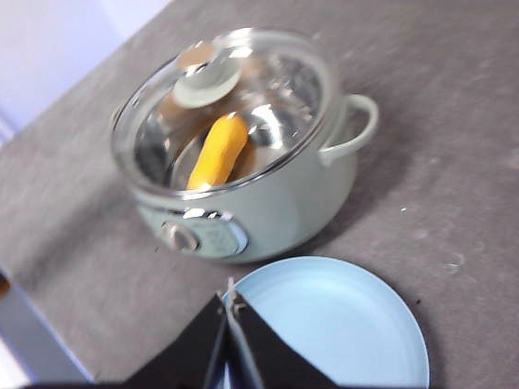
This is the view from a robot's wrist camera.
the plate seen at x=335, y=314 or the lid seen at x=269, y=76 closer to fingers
The plate

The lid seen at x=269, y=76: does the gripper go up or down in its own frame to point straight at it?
Up

